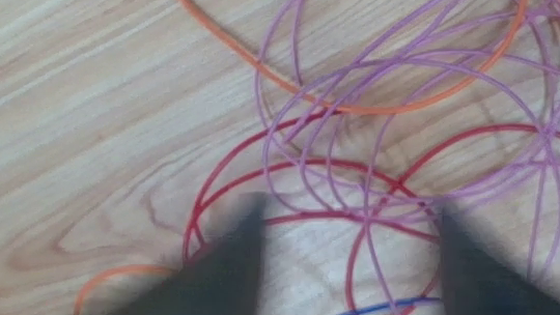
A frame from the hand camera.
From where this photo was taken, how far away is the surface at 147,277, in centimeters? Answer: Approx. 25.6 centimeters.
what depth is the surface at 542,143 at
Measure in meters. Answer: Approx. 0.213 meters.
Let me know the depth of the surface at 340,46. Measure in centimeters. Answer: Approx. 22.4 centimeters.
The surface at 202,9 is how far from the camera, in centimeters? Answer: Approx. 23.3 centimeters.
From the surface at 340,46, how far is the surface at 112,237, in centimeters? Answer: Approx. 11.0 centimeters.
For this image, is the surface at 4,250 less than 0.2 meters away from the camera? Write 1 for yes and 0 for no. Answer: 0
